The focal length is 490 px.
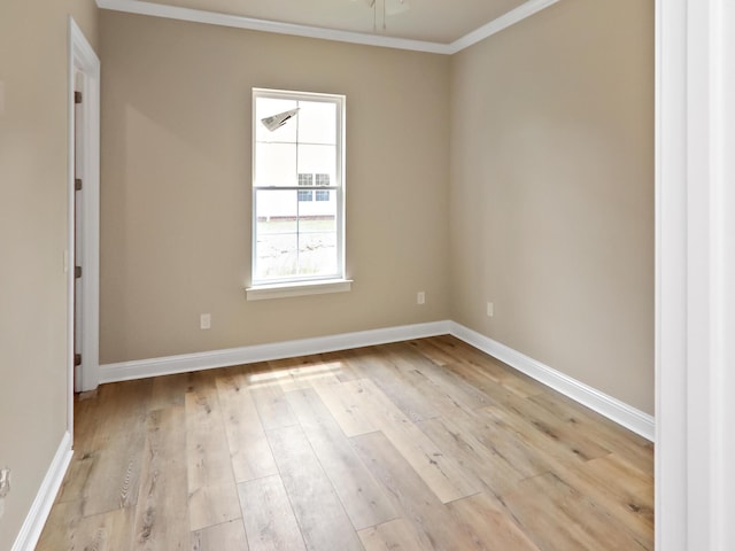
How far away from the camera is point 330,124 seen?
14.1 ft

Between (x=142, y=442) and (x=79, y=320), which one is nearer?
(x=142, y=442)

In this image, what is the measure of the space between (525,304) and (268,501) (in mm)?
2471

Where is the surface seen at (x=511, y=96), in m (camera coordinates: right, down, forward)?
(1.15, -1.42, 3.89)

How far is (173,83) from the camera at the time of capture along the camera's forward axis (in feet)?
12.2

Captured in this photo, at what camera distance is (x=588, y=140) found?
10.4ft

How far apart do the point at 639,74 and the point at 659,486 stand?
3.00 metres

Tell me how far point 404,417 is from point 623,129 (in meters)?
2.22

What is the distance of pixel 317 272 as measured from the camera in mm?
4398

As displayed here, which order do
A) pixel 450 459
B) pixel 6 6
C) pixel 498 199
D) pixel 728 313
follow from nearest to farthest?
pixel 728 313, pixel 6 6, pixel 450 459, pixel 498 199

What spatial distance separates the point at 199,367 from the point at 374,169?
2.29 meters

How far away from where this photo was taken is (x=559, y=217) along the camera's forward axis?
11.4 ft

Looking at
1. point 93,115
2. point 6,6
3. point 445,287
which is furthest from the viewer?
point 445,287

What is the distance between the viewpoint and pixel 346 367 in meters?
4.03

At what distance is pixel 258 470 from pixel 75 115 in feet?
8.77

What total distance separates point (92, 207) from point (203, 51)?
4.78 feet

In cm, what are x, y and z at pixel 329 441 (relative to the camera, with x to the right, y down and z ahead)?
(-22, 97, 285)

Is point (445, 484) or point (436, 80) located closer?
point (445, 484)

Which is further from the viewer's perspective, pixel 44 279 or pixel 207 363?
pixel 207 363

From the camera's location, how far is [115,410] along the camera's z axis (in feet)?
10.6

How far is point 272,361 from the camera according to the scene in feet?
13.7

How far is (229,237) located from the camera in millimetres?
3973

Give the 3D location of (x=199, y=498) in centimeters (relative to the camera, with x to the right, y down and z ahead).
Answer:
(-79, 105, 230)
